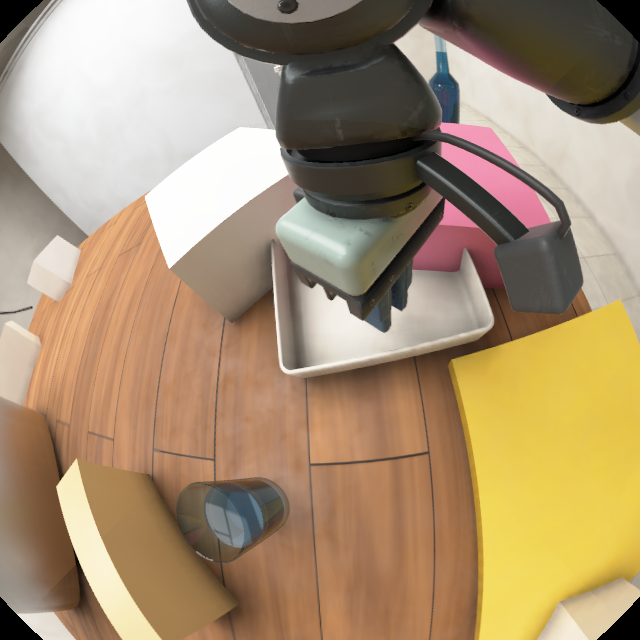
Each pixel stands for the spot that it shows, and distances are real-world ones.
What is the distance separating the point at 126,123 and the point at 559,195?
3.425 m

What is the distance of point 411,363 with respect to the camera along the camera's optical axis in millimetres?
253

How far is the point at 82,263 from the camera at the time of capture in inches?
29.15

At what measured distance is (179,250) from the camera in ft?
0.781

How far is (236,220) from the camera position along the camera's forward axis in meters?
0.247

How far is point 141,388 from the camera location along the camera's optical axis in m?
0.335

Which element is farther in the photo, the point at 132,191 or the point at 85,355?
the point at 132,191

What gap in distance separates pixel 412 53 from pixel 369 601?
449.2 centimetres

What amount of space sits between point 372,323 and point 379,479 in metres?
0.152

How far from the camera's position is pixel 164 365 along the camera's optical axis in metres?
0.342

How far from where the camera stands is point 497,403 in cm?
18.8

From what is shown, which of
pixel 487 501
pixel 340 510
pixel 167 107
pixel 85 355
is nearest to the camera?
pixel 487 501

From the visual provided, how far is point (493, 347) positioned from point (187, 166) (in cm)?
56.7

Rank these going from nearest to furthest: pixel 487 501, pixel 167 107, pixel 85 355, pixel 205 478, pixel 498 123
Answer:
pixel 487 501, pixel 205 478, pixel 85 355, pixel 167 107, pixel 498 123

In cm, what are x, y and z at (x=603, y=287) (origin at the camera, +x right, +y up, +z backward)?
(169.8, 19.5, -82.8)

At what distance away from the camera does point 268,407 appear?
27.2 cm

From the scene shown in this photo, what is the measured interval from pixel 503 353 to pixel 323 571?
0.289m

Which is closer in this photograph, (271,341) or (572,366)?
(572,366)

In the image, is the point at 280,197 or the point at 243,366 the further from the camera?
the point at 243,366

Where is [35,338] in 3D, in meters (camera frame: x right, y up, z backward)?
(-1.250, -0.081, -0.609)

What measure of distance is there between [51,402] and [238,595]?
2.428ft

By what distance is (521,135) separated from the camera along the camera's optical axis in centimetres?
146.4

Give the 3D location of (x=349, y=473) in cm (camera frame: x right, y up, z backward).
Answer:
(2.9, -15.1, -21.9)
